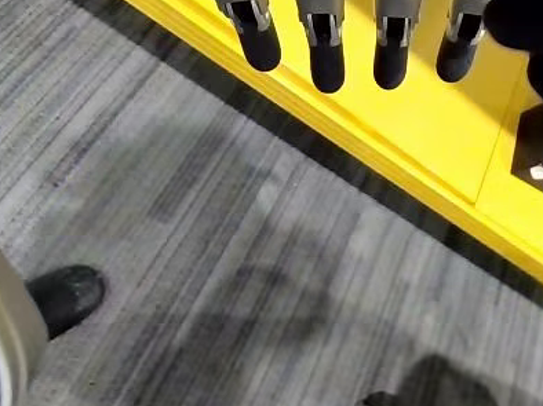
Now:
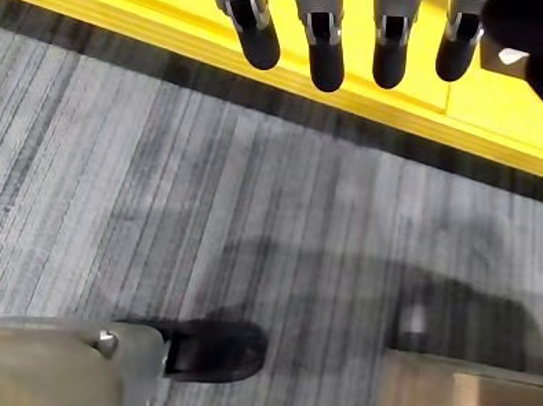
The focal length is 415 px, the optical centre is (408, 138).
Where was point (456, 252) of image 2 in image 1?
[442, 325]
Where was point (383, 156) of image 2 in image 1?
[398, 219]
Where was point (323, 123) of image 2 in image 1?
[352, 175]
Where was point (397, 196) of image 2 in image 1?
[401, 259]
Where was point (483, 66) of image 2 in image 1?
[512, 172]
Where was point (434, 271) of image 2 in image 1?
[419, 339]
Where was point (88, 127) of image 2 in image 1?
[155, 130]
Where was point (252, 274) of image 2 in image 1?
[258, 301]
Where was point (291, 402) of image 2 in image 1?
out of view
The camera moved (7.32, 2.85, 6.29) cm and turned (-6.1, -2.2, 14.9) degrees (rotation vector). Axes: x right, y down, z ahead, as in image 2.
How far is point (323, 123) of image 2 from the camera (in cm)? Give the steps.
Same point in image 1: (352, 175)
Lens distortion: small
Corrected for the turn = (352, 175) rotated by (6.1, 2.2, -14.9) degrees = (374, 142)
Parallax in x = 374 - 323 = 51 px
Pixels from centre = 374 - 408 = -34 px
Depth = (focal length × move right - pixels from centre × move ahead) / parallax = (415 × 7.32 - (-34) × 6.29) / 51 = (3037.8 - (-213.86)) / 51 = 3251.66 / 51 = 63.8 cm
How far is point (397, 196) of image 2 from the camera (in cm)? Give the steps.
Same point in image 1: (401, 259)
Lens distortion: small
Corrected for the turn = (401, 259) rotated by (6.1, 2.2, -14.9) degrees = (442, 209)
Parallax in x = 442 - 397 = 45 px
Pixels from centre = 442 - 408 = 34 px
Depth = (focal length × move right - pixels from centre × move ahead) / parallax = (415 × 7.32 - 34 × 6.29) / 45 = (3037.8 - 213.86) / 45 = 2823.94 / 45 = 62.8 cm
